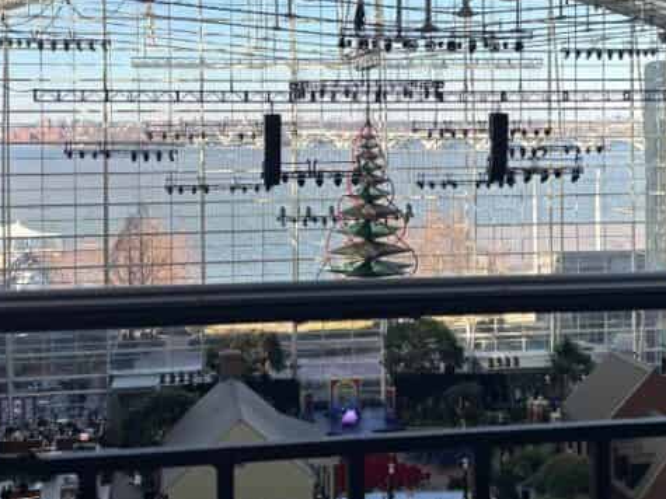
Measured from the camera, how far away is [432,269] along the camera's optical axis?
2630 centimetres

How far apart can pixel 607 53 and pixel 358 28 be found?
24.7 feet

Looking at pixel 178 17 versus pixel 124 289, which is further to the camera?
pixel 178 17

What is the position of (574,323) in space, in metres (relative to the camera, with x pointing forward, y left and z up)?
(24.98, -5.02, -1.53)

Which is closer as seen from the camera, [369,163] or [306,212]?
[369,163]

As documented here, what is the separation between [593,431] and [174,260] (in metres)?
25.1

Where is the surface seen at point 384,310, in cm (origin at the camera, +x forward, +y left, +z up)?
(122, -5, -6)

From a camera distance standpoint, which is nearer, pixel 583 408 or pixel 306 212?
pixel 583 408

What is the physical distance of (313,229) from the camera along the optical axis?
26.6 meters

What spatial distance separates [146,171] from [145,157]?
2.09m

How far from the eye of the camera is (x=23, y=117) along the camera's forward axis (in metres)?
25.5

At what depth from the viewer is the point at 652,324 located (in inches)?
974

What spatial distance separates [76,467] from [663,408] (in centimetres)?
989

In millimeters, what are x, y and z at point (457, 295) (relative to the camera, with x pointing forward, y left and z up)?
(1245, -130, -47)

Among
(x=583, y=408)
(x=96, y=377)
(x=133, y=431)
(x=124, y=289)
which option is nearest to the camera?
(x=124, y=289)

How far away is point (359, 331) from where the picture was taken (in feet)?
45.9

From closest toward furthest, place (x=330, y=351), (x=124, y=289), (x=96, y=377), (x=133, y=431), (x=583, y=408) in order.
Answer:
(x=124, y=289) < (x=133, y=431) < (x=583, y=408) < (x=330, y=351) < (x=96, y=377)

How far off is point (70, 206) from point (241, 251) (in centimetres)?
380

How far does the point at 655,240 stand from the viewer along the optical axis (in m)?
28.6

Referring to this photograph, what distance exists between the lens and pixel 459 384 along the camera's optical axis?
429cm

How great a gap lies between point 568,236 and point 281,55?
311 inches

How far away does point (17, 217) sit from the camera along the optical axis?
26.0 metres

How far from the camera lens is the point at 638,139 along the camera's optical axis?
2838 centimetres
